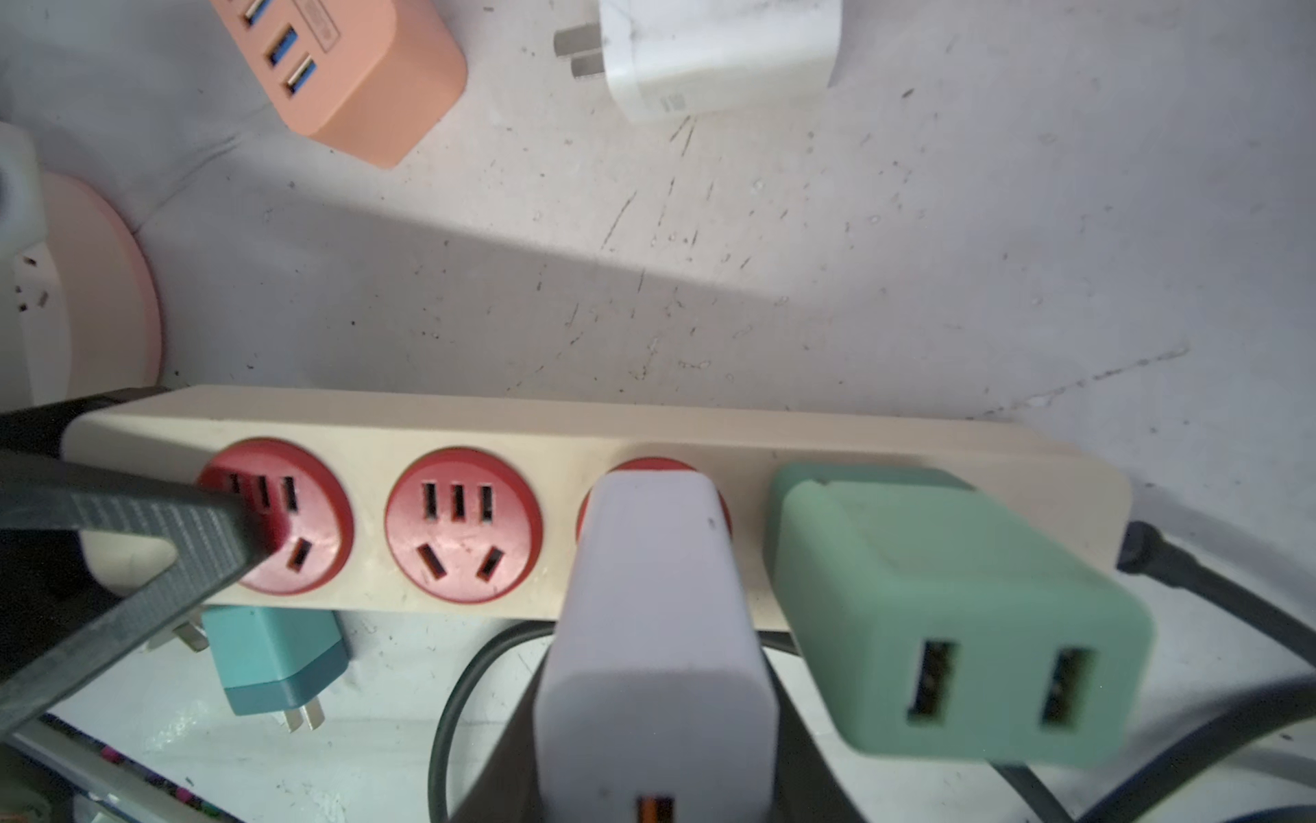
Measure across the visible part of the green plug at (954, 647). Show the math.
Physical span ≈ 4.8 cm
Opposite edges: (948, 757), (965, 483)
Span in pixels = √((965 − 948)² + (757 − 483)²) = 275 px
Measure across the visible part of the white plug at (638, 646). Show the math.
Physical span ≈ 2.9 cm
Opposite edges: (552, 646), (759, 646)
Span in pixels = 759 − 552 = 207 px
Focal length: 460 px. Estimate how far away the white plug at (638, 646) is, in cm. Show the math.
Distance = focal length × physical span / span in pixels = 460 × 2.9 / 207 = 6.4 cm
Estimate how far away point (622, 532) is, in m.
0.086
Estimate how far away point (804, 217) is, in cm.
13.8
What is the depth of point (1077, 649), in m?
0.066
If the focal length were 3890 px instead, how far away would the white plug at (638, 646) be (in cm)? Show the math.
Distance = focal length × physical span / span in pixels = 3890 × 2.9 / 207 = 54.5 cm
